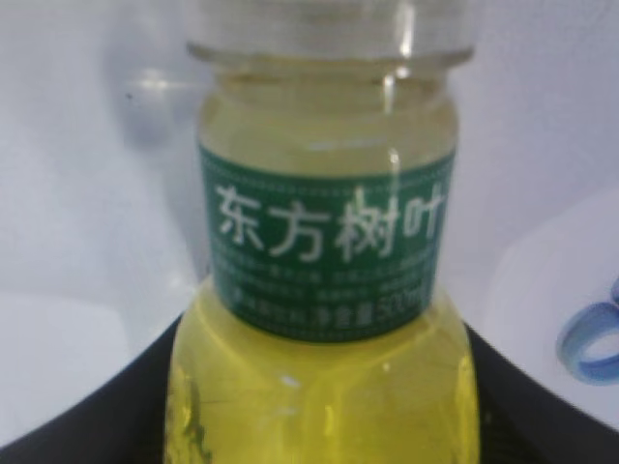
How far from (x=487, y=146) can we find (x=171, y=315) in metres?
0.090

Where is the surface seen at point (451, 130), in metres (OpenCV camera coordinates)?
(0.032, -0.019, 0.108)

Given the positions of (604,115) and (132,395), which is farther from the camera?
(604,115)

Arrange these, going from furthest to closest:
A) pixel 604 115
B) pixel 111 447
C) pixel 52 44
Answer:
pixel 604 115
pixel 52 44
pixel 111 447

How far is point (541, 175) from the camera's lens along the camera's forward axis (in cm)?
11.8

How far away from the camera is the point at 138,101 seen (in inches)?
3.74

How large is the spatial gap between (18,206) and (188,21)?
0.179 ft

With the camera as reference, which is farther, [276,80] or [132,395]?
[276,80]

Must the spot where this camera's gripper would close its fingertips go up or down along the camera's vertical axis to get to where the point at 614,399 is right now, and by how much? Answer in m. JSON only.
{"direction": "down", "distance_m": 0.036}

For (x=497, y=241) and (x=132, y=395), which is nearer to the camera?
(x=132, y=395)

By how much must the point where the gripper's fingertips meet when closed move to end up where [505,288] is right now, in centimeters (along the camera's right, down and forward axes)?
(5.4, -1.1, 1.7)

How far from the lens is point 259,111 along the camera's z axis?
4.11 inches

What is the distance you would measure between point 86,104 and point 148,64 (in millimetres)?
15

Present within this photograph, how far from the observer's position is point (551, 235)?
5.07 inches

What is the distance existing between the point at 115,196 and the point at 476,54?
83 mm

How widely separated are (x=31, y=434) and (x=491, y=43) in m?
0.107

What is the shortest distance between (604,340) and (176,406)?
0.444 feet

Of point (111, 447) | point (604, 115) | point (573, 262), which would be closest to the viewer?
point (111, 447)

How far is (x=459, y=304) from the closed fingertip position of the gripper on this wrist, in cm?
4.5

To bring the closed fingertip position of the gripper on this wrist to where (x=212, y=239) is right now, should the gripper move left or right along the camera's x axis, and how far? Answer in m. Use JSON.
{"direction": "left", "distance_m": 0.026}

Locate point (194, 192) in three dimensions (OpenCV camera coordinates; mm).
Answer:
(-26, -5, 107)

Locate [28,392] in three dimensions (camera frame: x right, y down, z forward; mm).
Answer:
(-78, 49, 133)

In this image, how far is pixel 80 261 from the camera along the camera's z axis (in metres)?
0.113

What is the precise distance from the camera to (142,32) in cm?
8.9

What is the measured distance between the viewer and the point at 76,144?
0.321ft

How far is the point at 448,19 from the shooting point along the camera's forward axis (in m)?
0.095

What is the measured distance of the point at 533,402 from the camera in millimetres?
77
